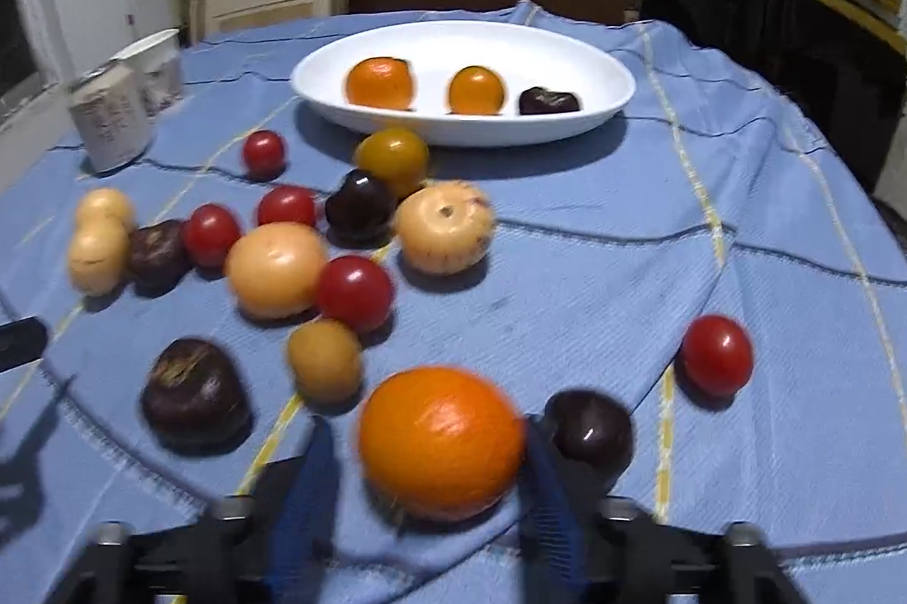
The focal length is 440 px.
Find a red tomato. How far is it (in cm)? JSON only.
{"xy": [716, 355], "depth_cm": 12.8}
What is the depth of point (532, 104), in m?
0.237
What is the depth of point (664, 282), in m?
0.167
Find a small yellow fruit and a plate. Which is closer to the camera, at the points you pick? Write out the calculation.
Small yellow fruit: pixel (325, 361), depth ≈ 13.5 cm
Plate: pixel (596, 114), depth ≈ 21.5 cm
Depths: 13.5 < 21.5
Closer: small yellow fruit
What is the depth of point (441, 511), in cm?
10.0
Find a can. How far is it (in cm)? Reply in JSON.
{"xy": [109, 119], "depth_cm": 25.4}
